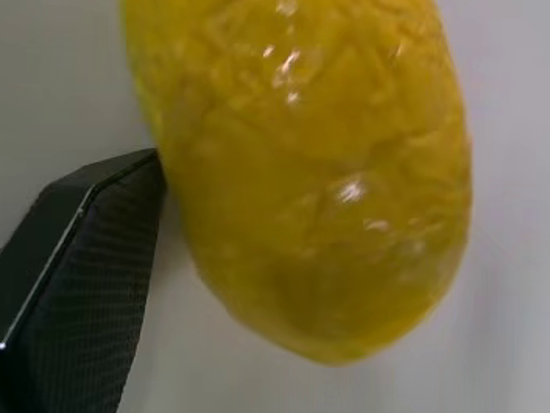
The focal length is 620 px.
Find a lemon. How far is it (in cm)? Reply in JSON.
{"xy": [303, 103], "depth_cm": 7.3}
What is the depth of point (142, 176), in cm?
8.3
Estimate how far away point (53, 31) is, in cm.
9.5
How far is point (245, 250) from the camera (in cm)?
7.7
